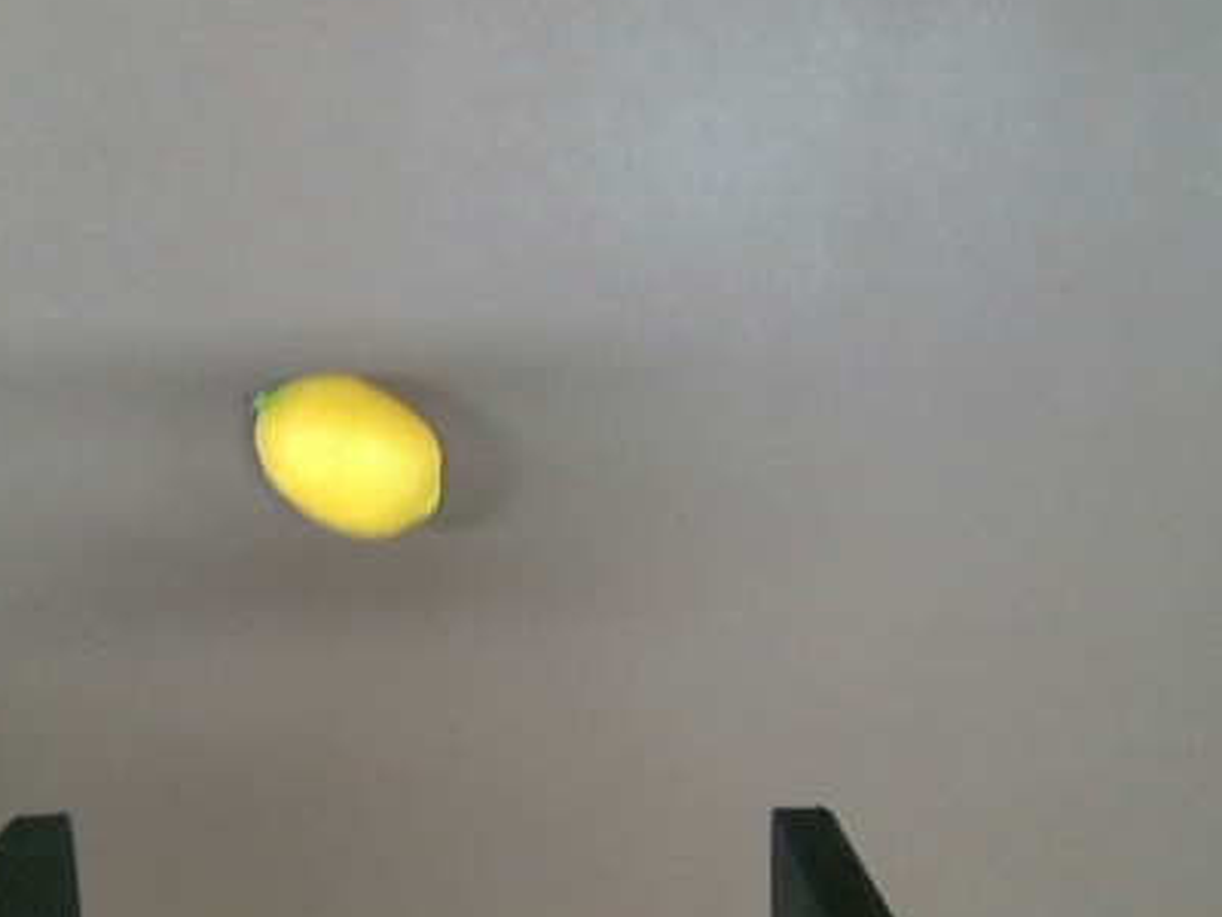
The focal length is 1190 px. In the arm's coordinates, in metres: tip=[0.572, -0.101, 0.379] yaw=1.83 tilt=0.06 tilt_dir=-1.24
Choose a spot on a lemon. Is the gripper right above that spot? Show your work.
Lemon: at (346, 450)
Spot straight below the gripper: (523, 423)
Offset right in the image ≈ -0.073 m
Offset up in the image ≈ -0.003 m
Image right, in the arm's axes = (cos(yaw), sin(yaw)) = (cos(1.83), sin(1.83)) = (-0.256, 0.967)
Image up, in the arm's axes = (-sin(yaw), cos(yaw)) = (-0.967, -0.256)
Move = offset right · image right + offset up · image up = -0.073 · (-0.256, 0.967) + (-0.003) · (-0.967, -0.256) = (0.022, -0.070) m
Target = tip + move = (0.572, -0.101) + (0.022, -0.070) = (0.594, -0.171) m
Length of the move = √(0.022² + (-0.070)²) = 0.073 m
Lined up (within 0.02 m)? 0.073 ≥ 0.02, so no
